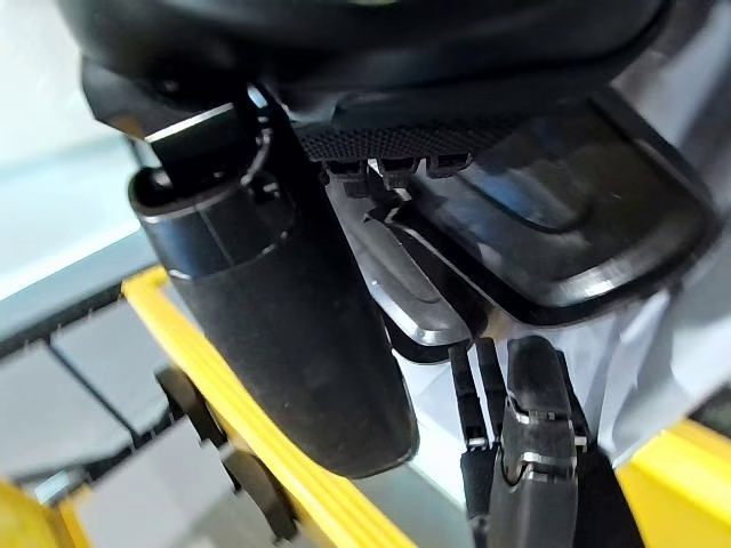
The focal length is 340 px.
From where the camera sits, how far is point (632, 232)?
0.21 m

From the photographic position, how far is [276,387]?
0.08m

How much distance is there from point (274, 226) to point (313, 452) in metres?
0.07

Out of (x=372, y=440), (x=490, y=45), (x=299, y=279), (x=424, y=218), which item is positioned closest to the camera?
(x=490, y=45)

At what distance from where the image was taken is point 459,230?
0.28m

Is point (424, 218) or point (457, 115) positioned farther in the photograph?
point (424, 218)

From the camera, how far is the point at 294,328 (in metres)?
0.07

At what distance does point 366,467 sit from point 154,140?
0.10 m

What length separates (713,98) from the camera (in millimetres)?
195

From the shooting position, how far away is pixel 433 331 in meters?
0.38

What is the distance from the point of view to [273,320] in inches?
2.65

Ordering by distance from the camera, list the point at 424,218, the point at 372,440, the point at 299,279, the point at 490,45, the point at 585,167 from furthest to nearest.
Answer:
the point at 424,218 → the point at 585,167 → the point at 372,440 → the point at 299,279 → the point at 490,45

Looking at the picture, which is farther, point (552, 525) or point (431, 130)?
point (552, 525)

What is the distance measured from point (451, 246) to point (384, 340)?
216 mm

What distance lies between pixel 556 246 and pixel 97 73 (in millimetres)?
255

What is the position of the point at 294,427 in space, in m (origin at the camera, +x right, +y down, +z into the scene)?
(-0.018, 0.037, 0.088)

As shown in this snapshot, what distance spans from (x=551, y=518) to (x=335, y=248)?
126 mm

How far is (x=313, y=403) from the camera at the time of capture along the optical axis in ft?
0.27

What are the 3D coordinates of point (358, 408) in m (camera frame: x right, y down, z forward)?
(-0.002, 0.031, 0.087)

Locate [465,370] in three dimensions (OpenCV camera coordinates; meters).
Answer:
(0.076, 0.066, 0.261)

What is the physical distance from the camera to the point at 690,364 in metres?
0.18

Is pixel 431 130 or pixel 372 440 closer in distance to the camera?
pixel 431 130
